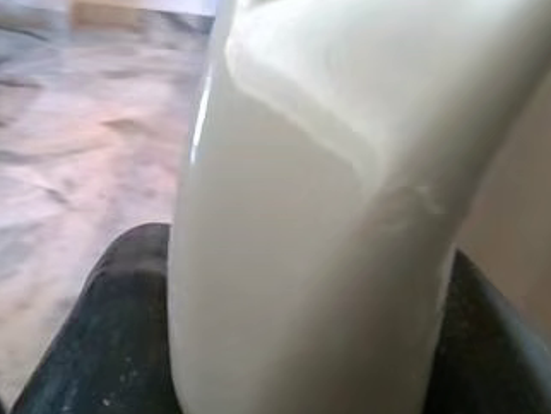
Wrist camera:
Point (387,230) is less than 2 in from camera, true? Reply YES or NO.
NO.
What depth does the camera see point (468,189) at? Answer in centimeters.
9
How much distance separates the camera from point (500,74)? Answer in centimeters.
8
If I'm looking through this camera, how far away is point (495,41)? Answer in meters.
0.08
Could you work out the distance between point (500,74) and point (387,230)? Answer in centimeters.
2
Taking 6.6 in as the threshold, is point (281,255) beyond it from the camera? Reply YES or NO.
NO.
